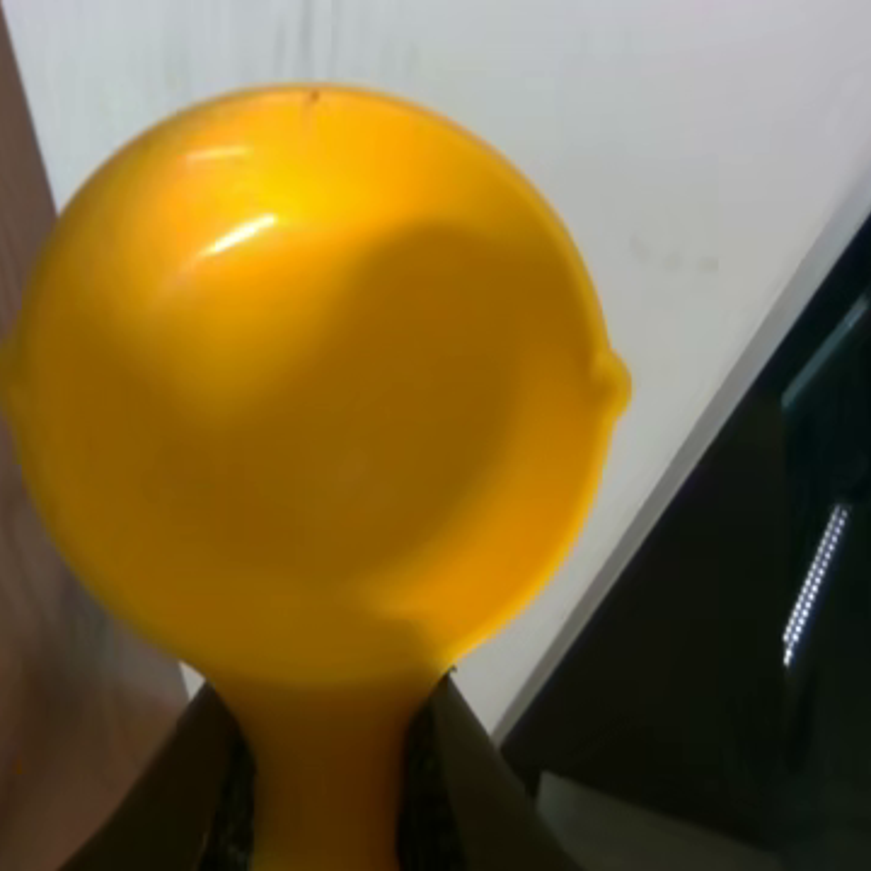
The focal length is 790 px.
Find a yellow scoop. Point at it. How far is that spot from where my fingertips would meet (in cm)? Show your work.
Where the fingertips would meet: at (329, 715), depth ≈ 9.5 cm
Yellow scoop: at (313, 376), depth ≈ 9.6 cm
Forward = object depth − fingertip depth = 9.6 − 9.5 = 0.1 cm
Right of the fingertips ≈ -0.2 cm
Down from the fingertips ≈ -4.1 cm
Distance = √(forward² + right² + down²) = √(0.1² + (-0.2)² + (-4.1)²) = 4.1 cm
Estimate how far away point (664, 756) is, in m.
1.05
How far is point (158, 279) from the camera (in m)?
0.09
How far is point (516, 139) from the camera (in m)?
0.30
